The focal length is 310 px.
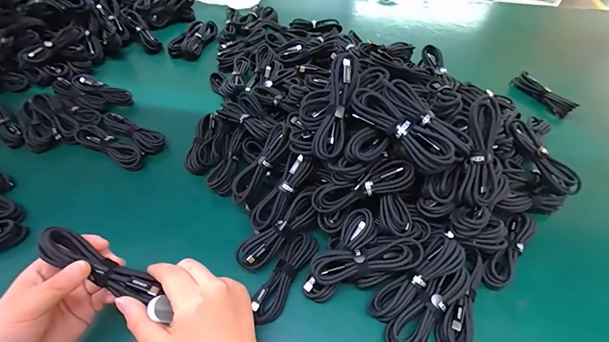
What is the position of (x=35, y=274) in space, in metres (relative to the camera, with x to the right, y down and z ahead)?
(-0.228, 0.088, 0.260)

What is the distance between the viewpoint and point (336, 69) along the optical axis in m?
0.323

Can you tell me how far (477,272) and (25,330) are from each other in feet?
1.386

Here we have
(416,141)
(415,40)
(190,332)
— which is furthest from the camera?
(415,40)

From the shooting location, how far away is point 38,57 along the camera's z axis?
552mm

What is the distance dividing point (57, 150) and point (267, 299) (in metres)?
0.401

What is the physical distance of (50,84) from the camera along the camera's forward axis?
0.537 meters

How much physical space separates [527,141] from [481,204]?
150 mm

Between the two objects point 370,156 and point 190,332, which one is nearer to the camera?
point 190,332

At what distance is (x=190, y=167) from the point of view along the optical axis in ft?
1.408

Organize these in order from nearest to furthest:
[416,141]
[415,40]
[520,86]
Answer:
[416,141]
[520,86]
[415,40]

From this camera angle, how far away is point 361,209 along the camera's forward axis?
356 millimetres

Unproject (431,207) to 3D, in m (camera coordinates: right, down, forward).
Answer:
(0.142, 0.041, 0.342)

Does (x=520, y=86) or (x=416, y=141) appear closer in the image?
(x=416, y=141)

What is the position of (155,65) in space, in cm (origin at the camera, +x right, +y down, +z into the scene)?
(-31.0, -21.9, 63.8)

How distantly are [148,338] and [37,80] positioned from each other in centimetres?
55.3

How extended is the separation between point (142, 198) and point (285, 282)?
0.252m

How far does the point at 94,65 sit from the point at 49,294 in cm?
51.3

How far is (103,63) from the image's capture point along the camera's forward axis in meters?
0.603

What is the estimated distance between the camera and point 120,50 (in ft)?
1.967

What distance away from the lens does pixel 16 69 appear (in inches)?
22.52

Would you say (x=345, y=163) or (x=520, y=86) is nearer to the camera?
(x=345, y=163)

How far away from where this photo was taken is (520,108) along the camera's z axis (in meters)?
0.584
